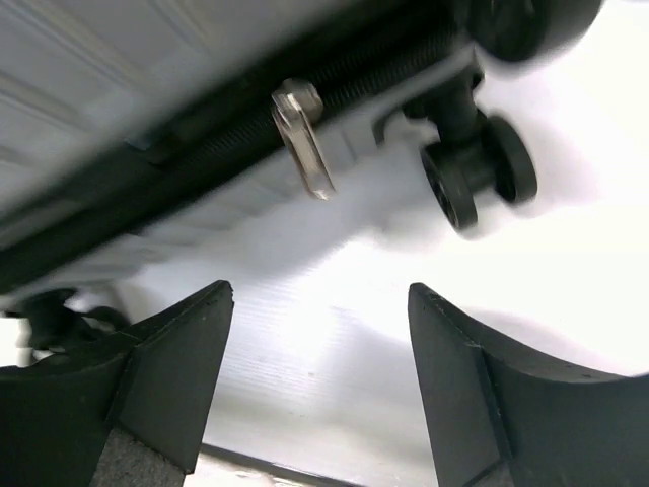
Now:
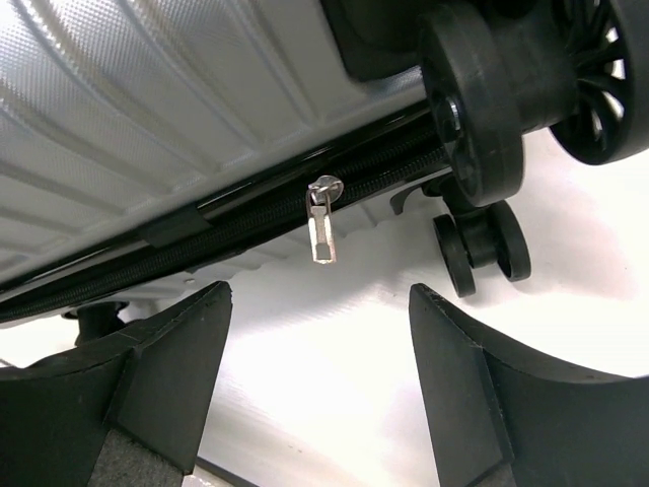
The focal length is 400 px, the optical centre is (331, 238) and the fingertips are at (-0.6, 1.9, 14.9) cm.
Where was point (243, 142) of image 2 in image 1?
[181, 38]
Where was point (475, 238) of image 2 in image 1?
[470, 162]
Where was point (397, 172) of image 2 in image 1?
[386, 73]
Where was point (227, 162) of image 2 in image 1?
[161, 73]
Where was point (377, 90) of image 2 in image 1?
out of view
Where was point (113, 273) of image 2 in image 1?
[42, 249]
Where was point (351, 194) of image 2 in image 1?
[336, 105]
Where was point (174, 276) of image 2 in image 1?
[123, 246]
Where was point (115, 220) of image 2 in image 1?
[24, 174]
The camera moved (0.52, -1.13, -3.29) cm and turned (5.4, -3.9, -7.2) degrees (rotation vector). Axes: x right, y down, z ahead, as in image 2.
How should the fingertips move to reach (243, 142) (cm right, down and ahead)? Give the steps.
In image 1: (181, 38)
Lens distortion: small
Corrected for the turn = (181, 38) rotated by (-5.4, 3.9, 7.2) degrees = (239, 72)
Disparity in y = 72 - 142 = -70 px
Pixels from centre = 72 - 238 = -166 px
Depth = (focal length * move down - pixels from centre * move ahead) / disparity = (400 * (-1.13) - (-166) * (-3.29)) / (-70) = (-452 - 546.14) / (-70) = -998.14 / (-70) = 14.3 cm
Right of the camera = (x - centre x) * depth / focal length = (243 - 331) * 14.3 / 400 = -3.1 cm
Down from the camera = (y - centre y) * depth / focal length = (142 - 238) * 14.3 / 400 = -3.4 cm
From the fingertips = (right, down, depth) - fingertips = (-3.1, -3.4, 14.3) - (-0.6, 1.9, 14.9) = (-2.5, -5.3, -0.6) cm
Between the fingers? no
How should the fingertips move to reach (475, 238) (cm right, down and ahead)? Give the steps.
In image 1: (470, 162)
Lens distortion: small
Corrected for the turn = (470, 162) rotated by (-5.4, 3.9, 7.2) degrees = (506, 219)
Disparity in x = 506 - 475 = 31 px
Pixels from centre = 506 - 331 = 175 px
Depth = (focal length * move right - pixels from centre * move ahead) / disparity = (400 * 0.52 - 175 * (-3.29)) / 31 = (208 - (-575.75)) / 31 = 783.75 / 31 = 25.3 cm
Right of the camera = (x - centre x) * depth / focal length = (475 - 331) * 25.3 / 400 = 9.1 cm
Down from the camera = (y - centre y) * depth / focal length = (238 - 238) * 25.3 / 400 = 0.0 cm
From the fingertips = (right, down, depth) - fingertips = (9.1, 0.0, 25.3) - (-0.6, 1.9, 14.9) = (9.7, -1.9, 10.4) cm
Between the fingers? no
